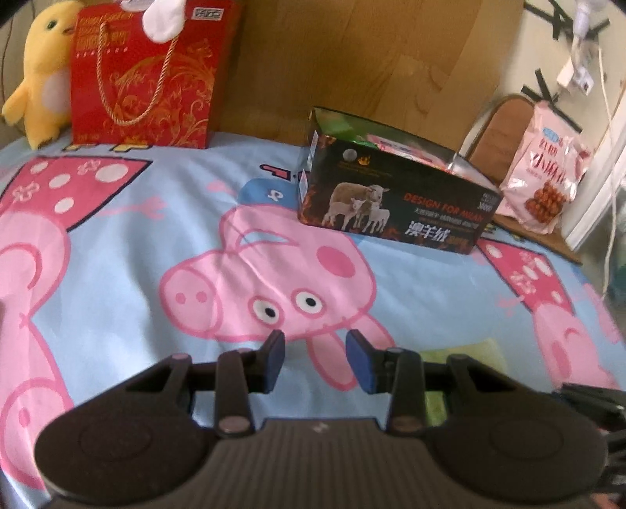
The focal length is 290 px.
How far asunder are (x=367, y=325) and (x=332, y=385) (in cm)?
5.2

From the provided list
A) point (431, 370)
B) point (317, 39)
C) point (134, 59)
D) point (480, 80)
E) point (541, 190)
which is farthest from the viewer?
point (541, 190)

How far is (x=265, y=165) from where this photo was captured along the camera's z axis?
31.4 centimetres

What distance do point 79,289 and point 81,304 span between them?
0.52 inches

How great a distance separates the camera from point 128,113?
254mm

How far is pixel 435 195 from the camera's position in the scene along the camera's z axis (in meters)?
0.24

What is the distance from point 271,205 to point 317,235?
5.2cm

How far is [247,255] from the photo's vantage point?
8.07 inches

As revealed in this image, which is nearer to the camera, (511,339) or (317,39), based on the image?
(511,339)

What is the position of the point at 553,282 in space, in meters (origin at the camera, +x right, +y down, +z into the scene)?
(0.349, 0.021, 0.333)

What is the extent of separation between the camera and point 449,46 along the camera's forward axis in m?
0.31

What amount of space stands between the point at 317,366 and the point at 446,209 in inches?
7.35

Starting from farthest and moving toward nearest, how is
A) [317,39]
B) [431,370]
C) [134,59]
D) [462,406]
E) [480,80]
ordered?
[480,80] → [317,39] → [134,59] → [431,370] → [462,406]

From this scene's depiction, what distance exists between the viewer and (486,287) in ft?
0.87

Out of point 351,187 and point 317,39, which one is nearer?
point 351,187

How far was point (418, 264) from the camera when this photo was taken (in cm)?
25.6

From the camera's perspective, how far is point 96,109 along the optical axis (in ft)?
0.77

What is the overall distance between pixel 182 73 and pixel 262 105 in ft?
0.51

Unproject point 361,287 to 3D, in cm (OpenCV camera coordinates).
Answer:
(3.0, 1.4, 21.5)

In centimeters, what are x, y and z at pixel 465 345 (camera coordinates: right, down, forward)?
(11.3, 6.0, 20.3)

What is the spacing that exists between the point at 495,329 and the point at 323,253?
170 mm

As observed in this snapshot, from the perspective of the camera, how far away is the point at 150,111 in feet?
0.86

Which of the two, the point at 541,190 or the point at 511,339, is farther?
the point at 541,190
